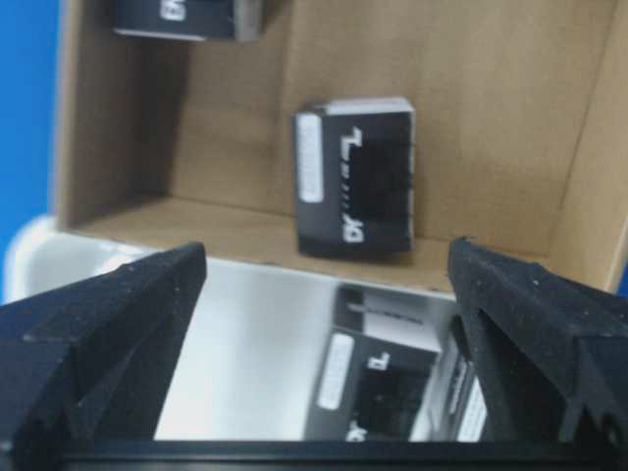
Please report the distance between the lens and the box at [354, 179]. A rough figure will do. 25 centimeters
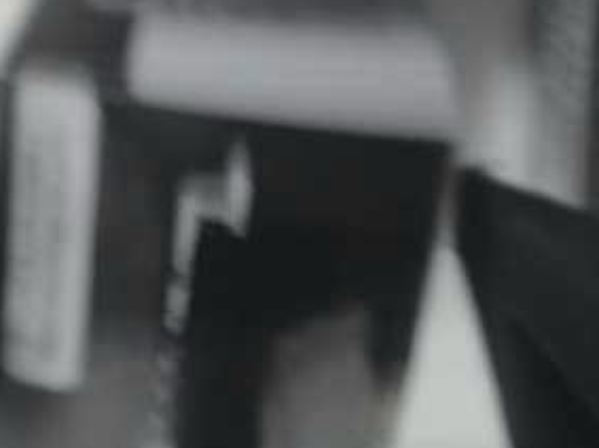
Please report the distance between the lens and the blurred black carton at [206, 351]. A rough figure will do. 14 centimeters
